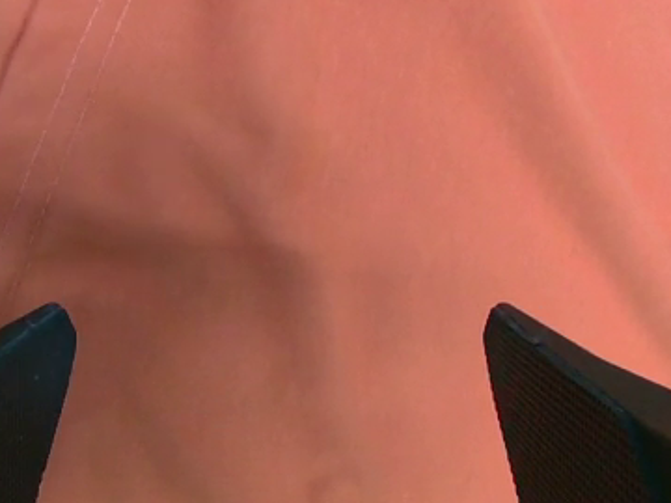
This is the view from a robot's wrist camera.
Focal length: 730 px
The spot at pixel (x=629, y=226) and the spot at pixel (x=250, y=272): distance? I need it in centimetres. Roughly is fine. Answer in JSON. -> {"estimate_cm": 12}
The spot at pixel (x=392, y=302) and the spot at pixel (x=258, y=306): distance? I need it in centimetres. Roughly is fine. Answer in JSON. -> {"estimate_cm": 4}
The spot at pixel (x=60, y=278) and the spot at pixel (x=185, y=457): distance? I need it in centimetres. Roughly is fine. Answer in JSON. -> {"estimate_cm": 5}
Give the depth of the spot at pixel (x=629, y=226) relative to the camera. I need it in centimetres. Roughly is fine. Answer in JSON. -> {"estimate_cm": 23}
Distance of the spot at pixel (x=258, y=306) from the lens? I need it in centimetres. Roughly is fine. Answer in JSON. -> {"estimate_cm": 18}
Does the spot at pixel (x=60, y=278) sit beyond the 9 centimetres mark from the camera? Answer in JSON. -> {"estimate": true}
